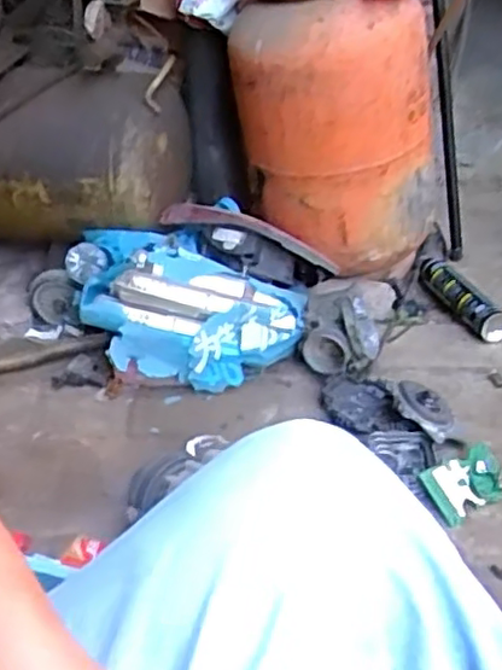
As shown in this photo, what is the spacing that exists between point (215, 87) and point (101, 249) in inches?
14.76

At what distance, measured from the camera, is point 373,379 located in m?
1.081

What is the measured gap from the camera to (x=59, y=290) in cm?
127.1

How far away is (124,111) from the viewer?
115.3 cm

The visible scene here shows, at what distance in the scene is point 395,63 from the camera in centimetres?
102.3

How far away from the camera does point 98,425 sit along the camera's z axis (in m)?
1.053

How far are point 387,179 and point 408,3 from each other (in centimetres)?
25.1

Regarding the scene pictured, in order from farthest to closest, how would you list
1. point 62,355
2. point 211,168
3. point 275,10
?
1. point 211,168
2. point 62,355
3. point 275,10

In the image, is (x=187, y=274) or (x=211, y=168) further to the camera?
(x=211, y=168)

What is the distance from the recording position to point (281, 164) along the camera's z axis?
1.149m

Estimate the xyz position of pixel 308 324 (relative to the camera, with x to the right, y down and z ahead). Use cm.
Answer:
(8.3, -1.6, 108.5)

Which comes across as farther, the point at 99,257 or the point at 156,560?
the point at 99,257

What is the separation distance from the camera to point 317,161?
1.129m

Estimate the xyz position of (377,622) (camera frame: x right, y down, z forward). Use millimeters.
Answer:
(59, 134, 358)

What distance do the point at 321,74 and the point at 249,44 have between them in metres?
0.116

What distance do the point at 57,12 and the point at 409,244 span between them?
76.7 cm

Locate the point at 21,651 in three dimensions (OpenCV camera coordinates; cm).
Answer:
(-6.4, 8.8, 21.0)

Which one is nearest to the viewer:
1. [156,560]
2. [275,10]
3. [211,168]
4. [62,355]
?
[156,560]

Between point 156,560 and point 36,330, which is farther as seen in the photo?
point 36,330

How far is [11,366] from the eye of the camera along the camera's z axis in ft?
3.778

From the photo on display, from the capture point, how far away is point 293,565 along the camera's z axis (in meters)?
0.346

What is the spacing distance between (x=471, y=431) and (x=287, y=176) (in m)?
0.471

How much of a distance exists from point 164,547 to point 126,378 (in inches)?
30.42
